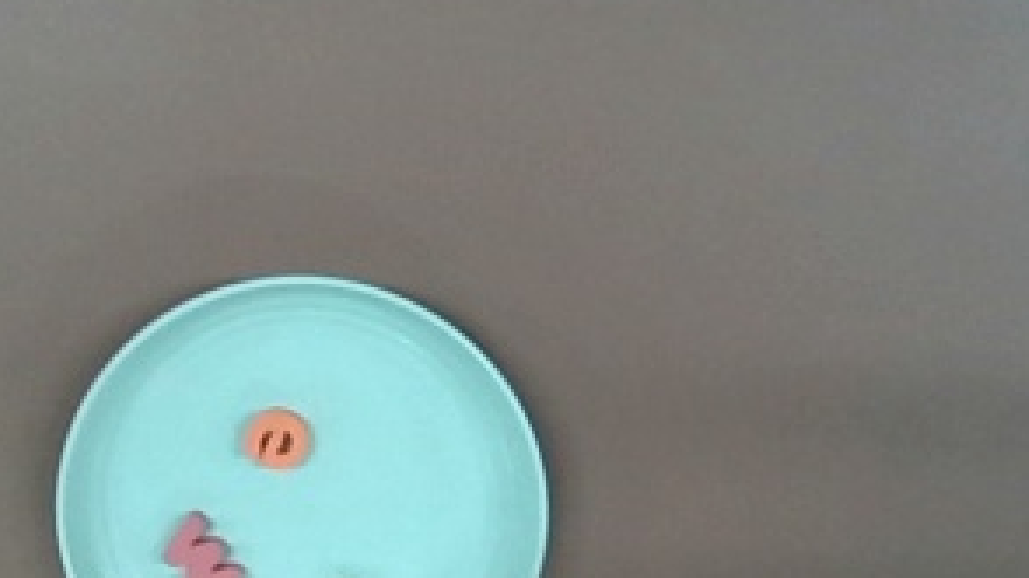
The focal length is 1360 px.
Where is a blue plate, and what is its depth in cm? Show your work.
Location: (414, 502)
Endpoints: (57, 511), (547, 511)
Size in pixels = 547 − 57 = 490 px
Real size ≈ 19.8 cm
Depth = focal length × real size / size in pixels = 1360 × 19.8 / 490 = 55.0 cm
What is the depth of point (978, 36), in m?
0.523
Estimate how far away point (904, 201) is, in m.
0.537
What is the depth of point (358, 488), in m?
0.563
